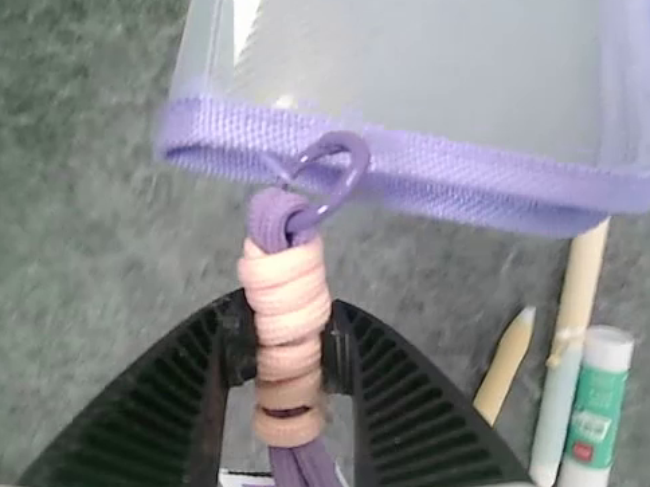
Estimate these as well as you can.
Pick the nearer of the spot at pixel (298, 66) and the spot at pixel (532, 421).
spot at pixel (298, 66)
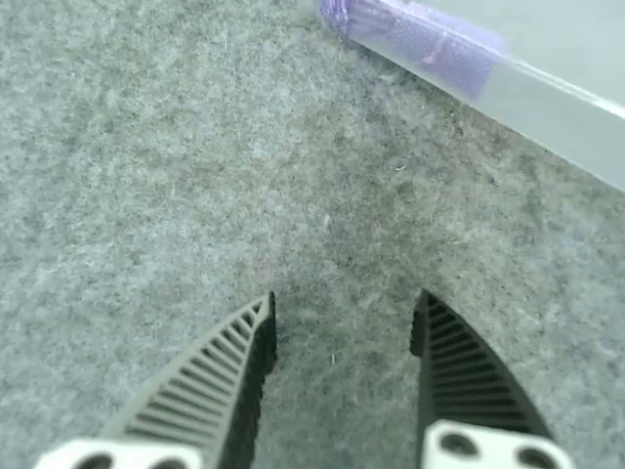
Pick the nearer of the spot at pixel (434, 75) and the spot at pixel (341, 341).
spot at pixel (341, 341)
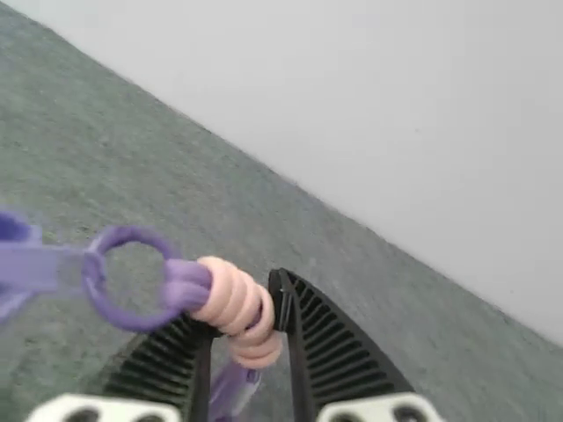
Pick the nearer of the spot at pixel (543, 96) and the spot at pixel (298, 321).
spot at pixel (298, 321)
